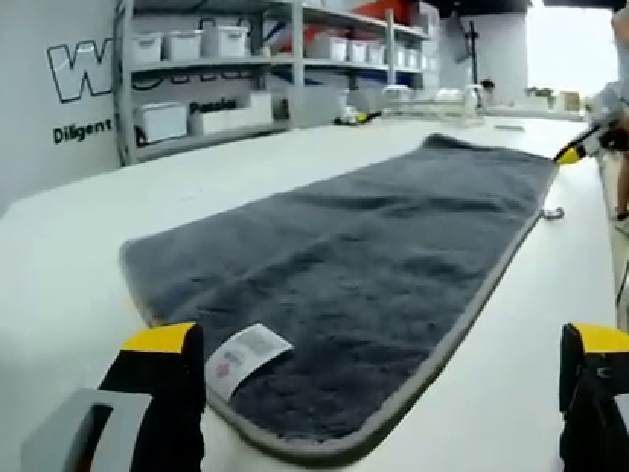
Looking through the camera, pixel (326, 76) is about 144.2 in away.
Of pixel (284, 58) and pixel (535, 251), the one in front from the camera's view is pixel (535, 251).
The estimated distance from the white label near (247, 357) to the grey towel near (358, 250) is 6.0 in.
